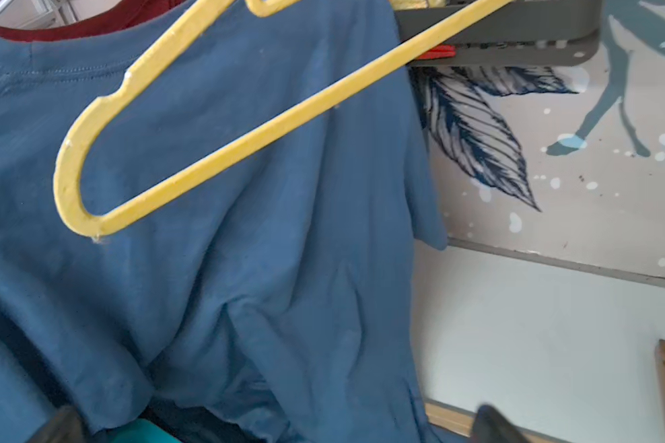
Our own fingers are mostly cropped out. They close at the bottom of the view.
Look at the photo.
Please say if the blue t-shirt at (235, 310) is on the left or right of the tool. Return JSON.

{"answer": "left"}

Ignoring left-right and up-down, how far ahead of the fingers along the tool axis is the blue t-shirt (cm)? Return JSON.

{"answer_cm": 26.1}

